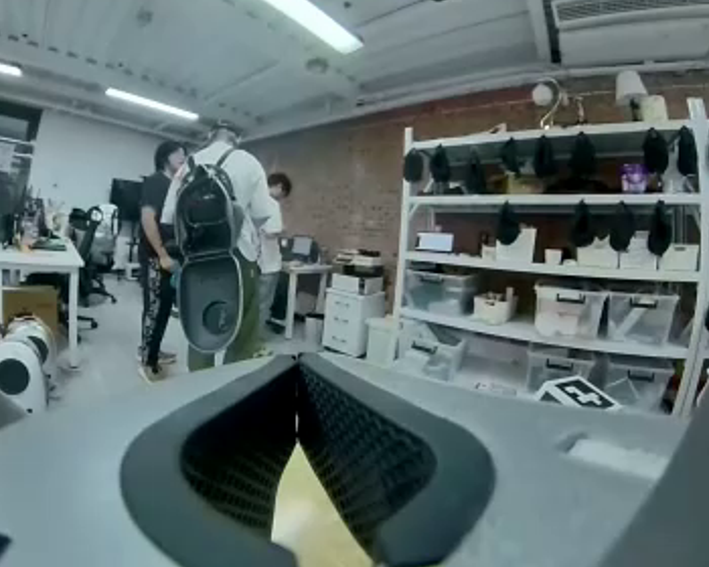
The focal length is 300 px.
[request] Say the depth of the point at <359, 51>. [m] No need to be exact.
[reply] 2.4 m.
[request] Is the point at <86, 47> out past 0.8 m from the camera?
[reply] Yes.
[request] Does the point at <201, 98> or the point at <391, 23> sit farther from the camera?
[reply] The point at <201, 98>.
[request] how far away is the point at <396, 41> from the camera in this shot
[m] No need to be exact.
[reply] 2.2 m.
